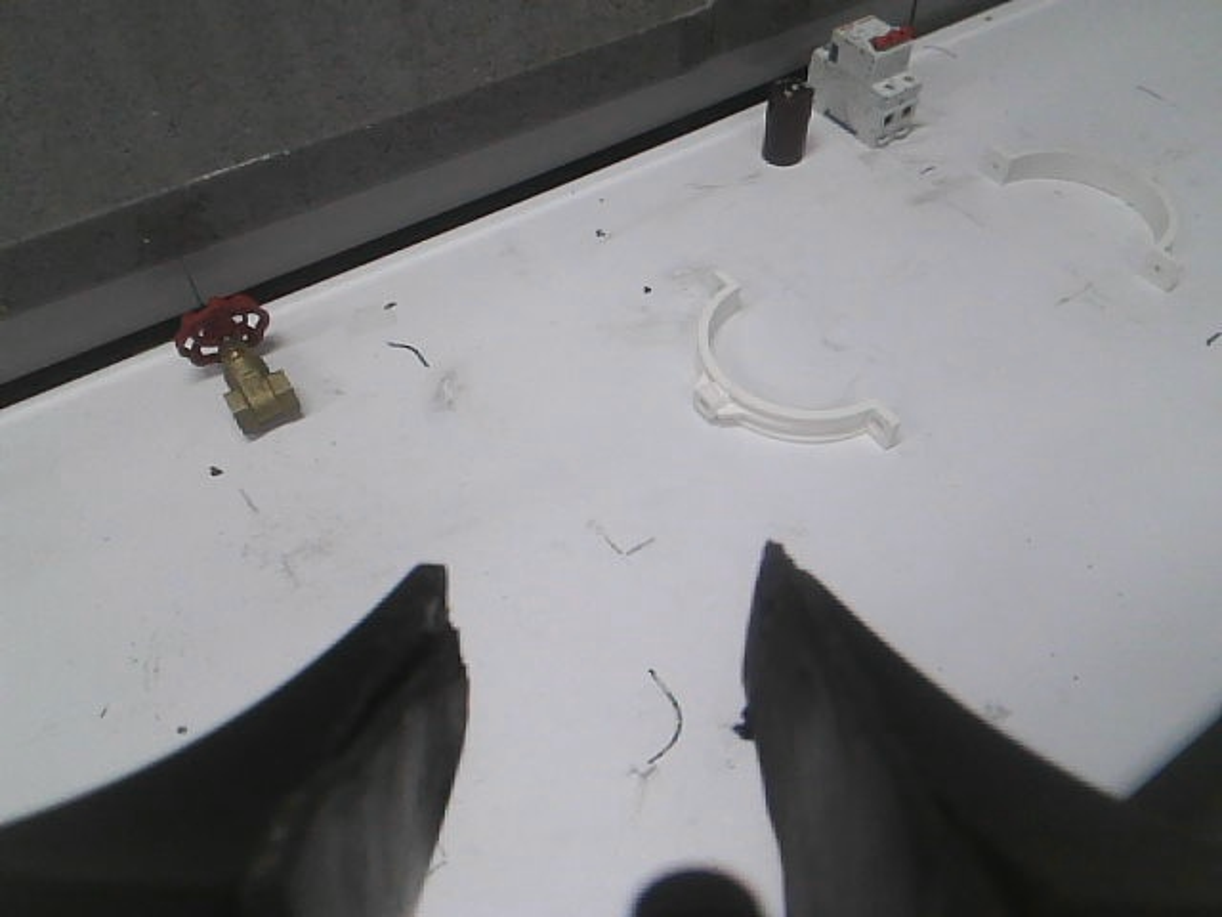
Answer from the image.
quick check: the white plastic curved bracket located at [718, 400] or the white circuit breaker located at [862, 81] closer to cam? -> the white plastic curved bracket
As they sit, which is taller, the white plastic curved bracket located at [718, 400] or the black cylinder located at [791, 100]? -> the black cylinder
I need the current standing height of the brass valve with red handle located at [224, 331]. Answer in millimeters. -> 47 mm
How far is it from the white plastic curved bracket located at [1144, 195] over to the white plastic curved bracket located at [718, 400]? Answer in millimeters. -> 349 mm
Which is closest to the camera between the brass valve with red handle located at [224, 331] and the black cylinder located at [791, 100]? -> the brass valve with red handle
